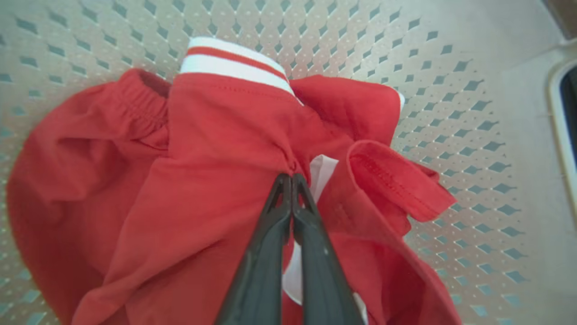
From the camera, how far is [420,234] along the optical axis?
0.165 metres

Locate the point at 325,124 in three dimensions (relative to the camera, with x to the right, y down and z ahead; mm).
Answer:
(26, -35, 156)

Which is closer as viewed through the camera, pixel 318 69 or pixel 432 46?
pixel 432 46

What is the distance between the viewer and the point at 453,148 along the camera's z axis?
0.138m

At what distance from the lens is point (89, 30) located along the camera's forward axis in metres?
0.096

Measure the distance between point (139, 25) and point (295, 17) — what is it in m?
0.081

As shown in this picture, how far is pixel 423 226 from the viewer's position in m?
0.162

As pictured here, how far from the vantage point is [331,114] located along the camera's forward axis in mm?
152

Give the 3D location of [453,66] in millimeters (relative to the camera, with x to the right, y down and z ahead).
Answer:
(95, -63, 123)

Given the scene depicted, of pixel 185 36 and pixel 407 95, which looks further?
pixel 407 95

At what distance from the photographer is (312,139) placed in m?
0.145

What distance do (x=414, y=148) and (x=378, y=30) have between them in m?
0.085

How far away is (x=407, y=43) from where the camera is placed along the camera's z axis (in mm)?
131

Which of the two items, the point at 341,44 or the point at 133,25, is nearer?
the point at 133,25

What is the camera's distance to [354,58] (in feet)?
0.491

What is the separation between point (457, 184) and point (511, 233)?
3.8cm

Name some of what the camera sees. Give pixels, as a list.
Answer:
- white-and-red striped band [234, 60]

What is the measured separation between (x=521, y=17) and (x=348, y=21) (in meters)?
0.082
